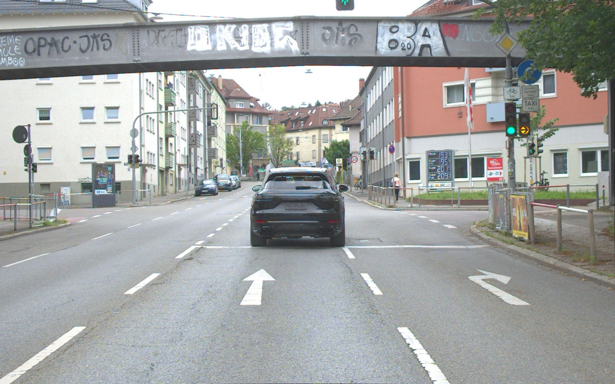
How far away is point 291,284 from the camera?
15.3 meters

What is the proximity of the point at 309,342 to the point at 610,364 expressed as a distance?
8.81ft

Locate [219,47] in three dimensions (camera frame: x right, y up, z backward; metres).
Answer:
(-2.55, 4.16, -32.59)

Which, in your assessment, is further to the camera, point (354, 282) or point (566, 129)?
point (566, 129)

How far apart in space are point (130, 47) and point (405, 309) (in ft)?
71.4

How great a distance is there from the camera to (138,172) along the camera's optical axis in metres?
73.0

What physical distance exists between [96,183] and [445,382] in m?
72.1

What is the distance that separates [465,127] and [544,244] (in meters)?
41.5

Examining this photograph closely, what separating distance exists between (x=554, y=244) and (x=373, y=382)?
13878mm

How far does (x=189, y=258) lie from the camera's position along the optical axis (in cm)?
1990

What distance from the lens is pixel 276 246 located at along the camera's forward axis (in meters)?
23.0

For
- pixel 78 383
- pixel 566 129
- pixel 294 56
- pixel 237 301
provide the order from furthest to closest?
pixel 566 129 > pixel 294 56 > pixel 237 301 > pixel 78 383

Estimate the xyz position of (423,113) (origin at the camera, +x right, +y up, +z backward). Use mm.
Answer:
(6939, 4363, -64476)

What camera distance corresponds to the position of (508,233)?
25.0m

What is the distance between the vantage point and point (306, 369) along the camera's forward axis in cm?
873

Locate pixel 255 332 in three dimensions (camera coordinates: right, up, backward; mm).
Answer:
(-480, -1390, -10607)

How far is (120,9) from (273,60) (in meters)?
40.3

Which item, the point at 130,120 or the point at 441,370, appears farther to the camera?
the point at 130,120

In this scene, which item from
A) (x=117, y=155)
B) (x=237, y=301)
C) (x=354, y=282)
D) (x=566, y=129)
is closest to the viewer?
(x=237, y=301)

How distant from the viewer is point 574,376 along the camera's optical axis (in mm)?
8349

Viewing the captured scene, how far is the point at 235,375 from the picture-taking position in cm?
846

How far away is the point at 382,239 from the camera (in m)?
25.6

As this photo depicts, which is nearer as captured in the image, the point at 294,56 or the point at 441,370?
the point at 441,370
